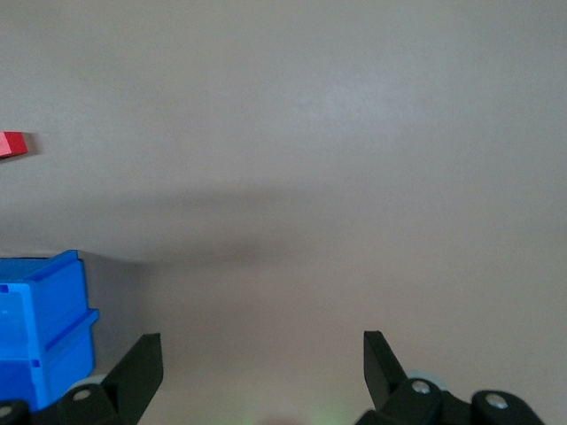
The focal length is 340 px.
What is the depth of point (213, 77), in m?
0.545
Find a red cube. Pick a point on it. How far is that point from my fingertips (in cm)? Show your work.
Where the fingertips would meet: pixel (263, 338), depth ≈ 16.4 cm
Red cube: pixel (12, 145), depth ≈ 55.0 cm
Forward = object depth − fingertip depth = 55.0 − 16.4 = 38.6 cm
Right of the fingertips ≈ -43.1 cm
Down from the fingertips ≈ -17.0 cm
Total distance = √(forward² + right² + down²) = √(38.6² + (-43.1)² + (-17.0)²) = 60.3 cm
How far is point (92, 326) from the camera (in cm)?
64.9
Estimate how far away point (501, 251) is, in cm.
58.3
